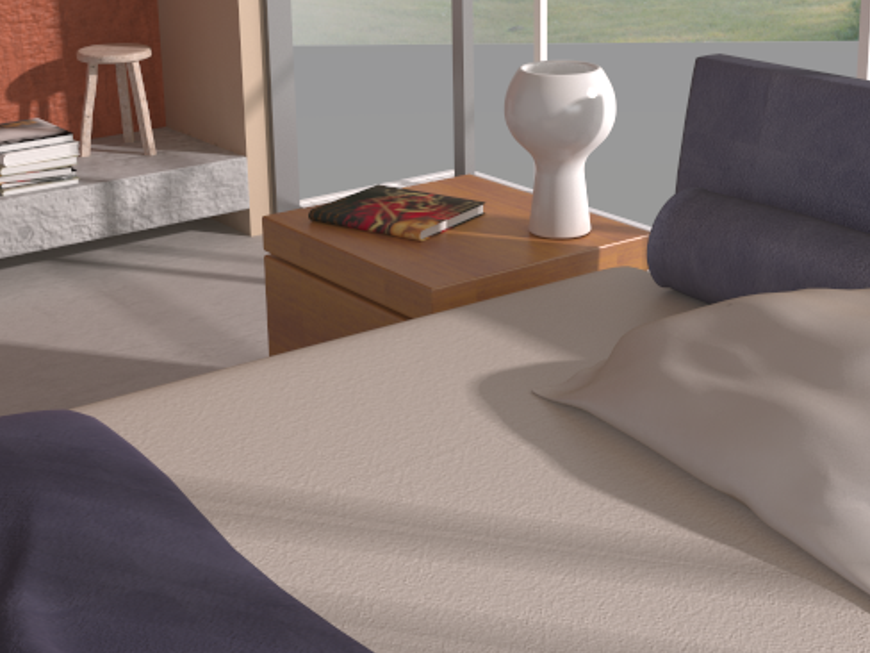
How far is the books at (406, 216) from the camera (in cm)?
336.0
